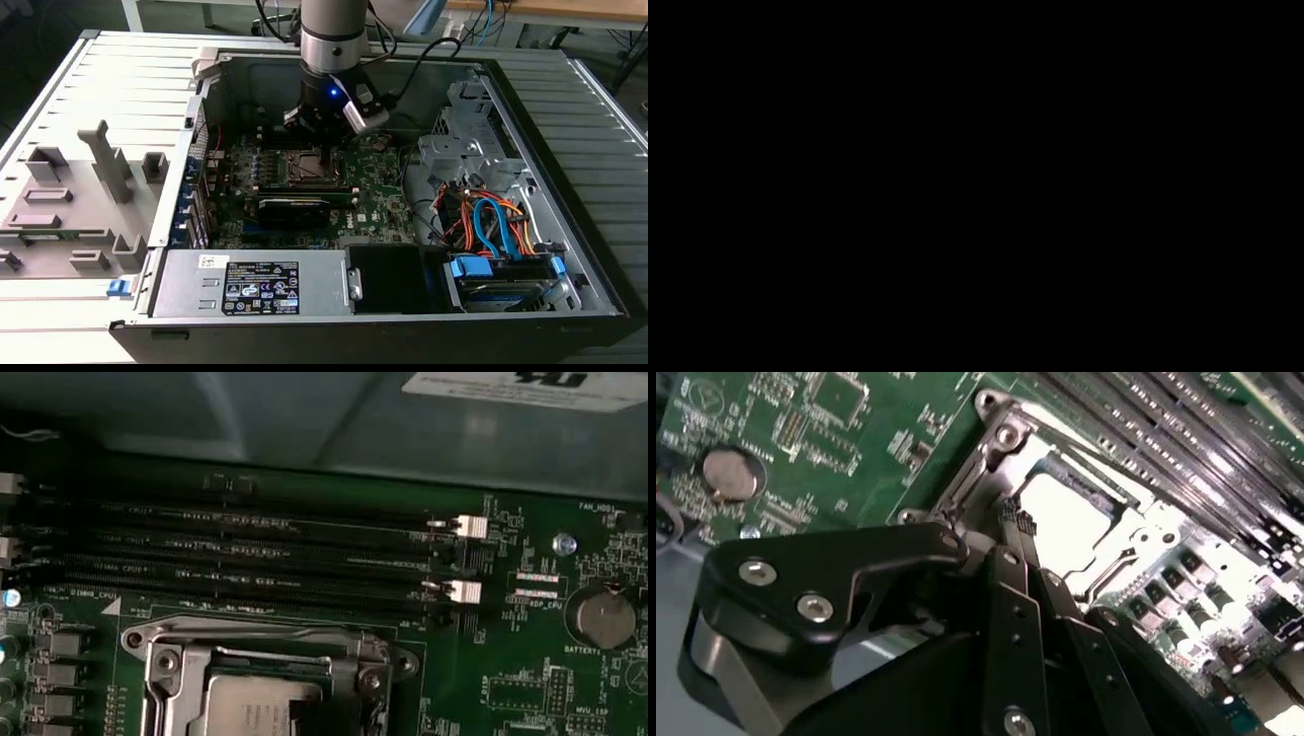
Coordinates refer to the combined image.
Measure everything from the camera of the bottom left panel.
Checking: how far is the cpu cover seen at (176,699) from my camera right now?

16.2 cm

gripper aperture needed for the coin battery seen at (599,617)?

2.0 cm

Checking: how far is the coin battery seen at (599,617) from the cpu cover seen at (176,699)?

14.5 cm

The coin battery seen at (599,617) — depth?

16.4 cm

